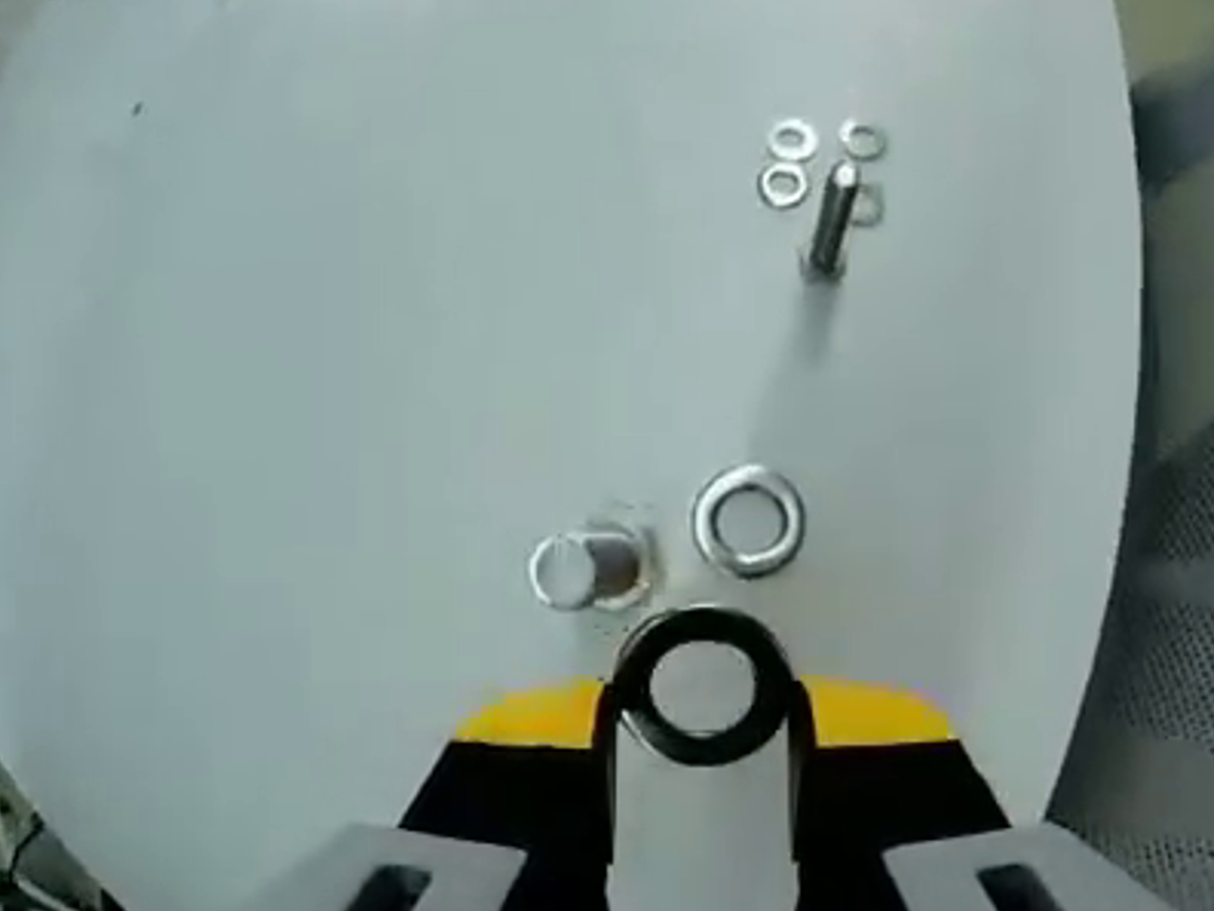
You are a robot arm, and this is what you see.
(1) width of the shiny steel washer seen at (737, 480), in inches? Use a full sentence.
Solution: From the image, the width of the shiny steel washer seen at (737, 480) is estimated at 1.4 in.
